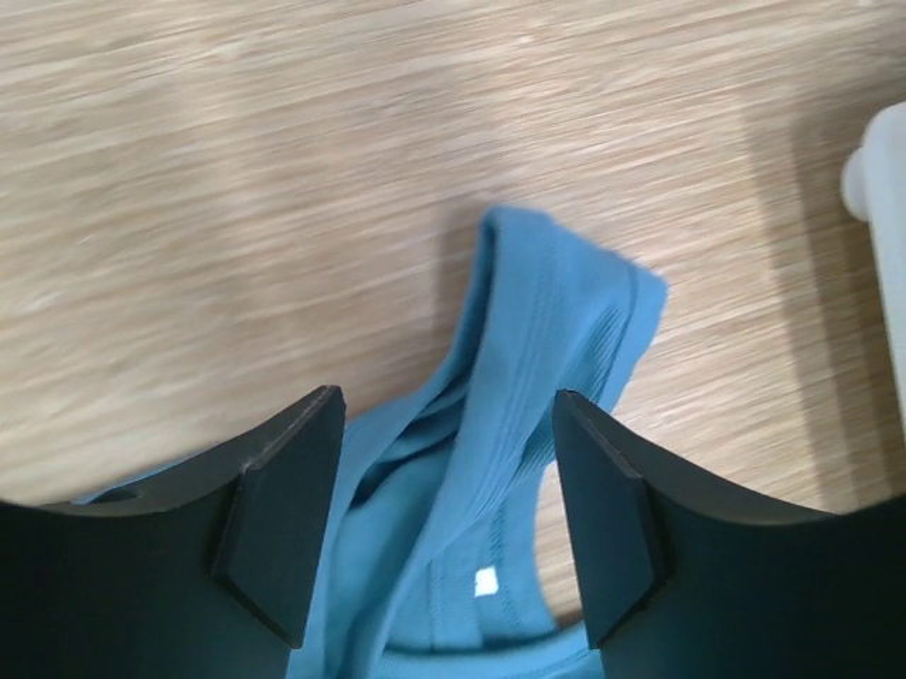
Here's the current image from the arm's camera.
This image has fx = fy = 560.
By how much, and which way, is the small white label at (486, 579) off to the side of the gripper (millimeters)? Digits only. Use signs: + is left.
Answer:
-16
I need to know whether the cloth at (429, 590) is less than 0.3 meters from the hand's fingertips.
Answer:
yep
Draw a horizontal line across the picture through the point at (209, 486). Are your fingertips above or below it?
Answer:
above
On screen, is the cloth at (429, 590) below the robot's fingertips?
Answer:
yep
